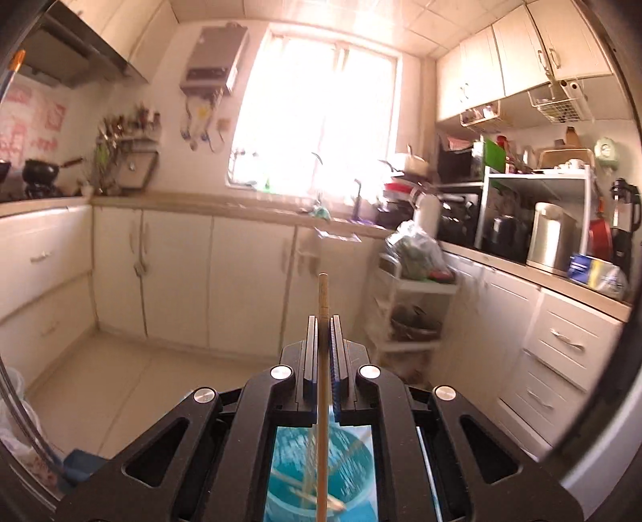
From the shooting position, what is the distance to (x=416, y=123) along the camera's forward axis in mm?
1559

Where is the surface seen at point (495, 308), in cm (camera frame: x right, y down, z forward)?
(69.0, 18.7, 77.4)

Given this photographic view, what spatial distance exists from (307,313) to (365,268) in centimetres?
34.4

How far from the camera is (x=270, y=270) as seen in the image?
1.080 m

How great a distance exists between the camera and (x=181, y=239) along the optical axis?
3.218 ft

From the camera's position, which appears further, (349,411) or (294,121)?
(294,121)

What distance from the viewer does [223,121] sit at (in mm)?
1350

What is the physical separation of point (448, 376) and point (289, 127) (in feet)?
5.777

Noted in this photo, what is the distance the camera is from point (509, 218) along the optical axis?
3.037 feet

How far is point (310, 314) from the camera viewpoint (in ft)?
3.783

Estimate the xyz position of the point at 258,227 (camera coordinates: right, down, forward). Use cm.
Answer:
(-25.9, -14.6, 103.4)

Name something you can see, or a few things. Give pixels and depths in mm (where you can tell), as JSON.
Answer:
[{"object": "counter", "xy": [521, 269], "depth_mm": 664}, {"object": "teal basket", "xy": [353, 470], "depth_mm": 205}, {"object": "wooden chopstick", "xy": [322, 293]}, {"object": "white rolling shelf", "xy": [405, 305], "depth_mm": 1148}]

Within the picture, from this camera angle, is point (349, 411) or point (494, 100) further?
point (494, 100)

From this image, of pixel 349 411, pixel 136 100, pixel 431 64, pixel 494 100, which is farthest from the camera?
pixel 431 64

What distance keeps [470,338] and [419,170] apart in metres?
1.023

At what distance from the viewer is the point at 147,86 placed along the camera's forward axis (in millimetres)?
1126

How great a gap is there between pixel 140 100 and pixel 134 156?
0.470 m

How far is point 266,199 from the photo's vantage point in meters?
1.541
